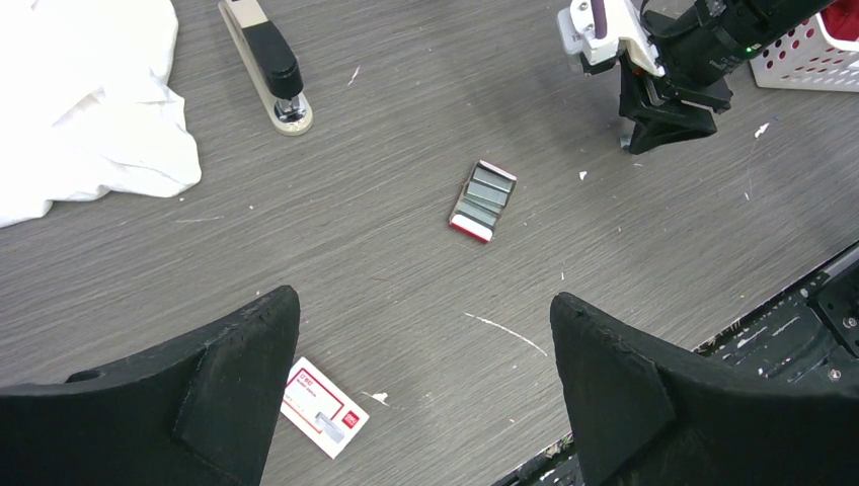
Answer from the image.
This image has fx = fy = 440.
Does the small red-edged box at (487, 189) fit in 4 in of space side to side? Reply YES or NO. YES
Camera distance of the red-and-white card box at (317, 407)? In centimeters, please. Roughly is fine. 32 cm
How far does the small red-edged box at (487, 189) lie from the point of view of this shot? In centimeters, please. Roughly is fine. 40 cm
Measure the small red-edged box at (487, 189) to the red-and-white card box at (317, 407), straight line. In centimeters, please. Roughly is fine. 23 cm
